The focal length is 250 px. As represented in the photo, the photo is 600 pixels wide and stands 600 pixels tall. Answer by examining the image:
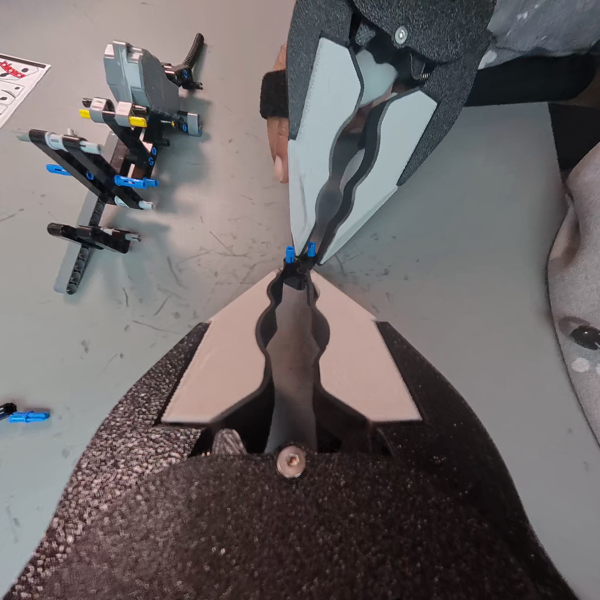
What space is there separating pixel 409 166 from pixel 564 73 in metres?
0.227

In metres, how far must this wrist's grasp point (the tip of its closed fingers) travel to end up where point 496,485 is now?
0.121

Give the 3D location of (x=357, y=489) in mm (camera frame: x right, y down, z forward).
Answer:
(11, 36, 48)

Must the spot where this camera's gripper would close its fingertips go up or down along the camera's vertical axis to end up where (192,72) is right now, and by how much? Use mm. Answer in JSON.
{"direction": "up", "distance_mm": 191}

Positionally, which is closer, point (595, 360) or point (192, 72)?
point (595, 360)

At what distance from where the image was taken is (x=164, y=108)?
0.180 m

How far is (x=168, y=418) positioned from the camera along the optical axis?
0.063 metres

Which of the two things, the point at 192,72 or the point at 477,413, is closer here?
the point at 477,413

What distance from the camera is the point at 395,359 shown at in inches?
3.18

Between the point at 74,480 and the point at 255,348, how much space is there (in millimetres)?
120

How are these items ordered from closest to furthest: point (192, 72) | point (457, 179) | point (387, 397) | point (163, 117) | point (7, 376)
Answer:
point (387, 397), point (7, 376), point (163, 117), point (457, 179), point (192, 72)

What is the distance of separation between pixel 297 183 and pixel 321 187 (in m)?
0.014

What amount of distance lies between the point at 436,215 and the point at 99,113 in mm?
230

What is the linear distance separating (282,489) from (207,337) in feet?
0.183

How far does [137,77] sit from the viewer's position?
0.155 meters

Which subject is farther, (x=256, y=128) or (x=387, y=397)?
(x=256, y=128)

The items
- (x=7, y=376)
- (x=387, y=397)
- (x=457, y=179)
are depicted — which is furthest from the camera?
(x=457, y=179)

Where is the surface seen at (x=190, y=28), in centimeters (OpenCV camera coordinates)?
(-10.7, -26.5, 24.6)

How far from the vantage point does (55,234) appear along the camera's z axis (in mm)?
140

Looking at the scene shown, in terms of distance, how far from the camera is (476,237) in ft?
0.607

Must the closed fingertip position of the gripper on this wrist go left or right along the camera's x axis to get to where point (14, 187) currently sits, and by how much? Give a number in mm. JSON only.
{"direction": "left", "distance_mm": 208}

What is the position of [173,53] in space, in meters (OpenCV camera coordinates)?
(-0.118, -0.230, 0.234)

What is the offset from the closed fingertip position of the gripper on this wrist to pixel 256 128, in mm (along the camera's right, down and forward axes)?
(-37, -129, 58)

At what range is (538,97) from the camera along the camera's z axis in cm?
22.7

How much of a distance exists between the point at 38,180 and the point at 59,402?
0.163 m

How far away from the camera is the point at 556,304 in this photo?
0.549 ft

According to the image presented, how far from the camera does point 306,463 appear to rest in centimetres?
5.2
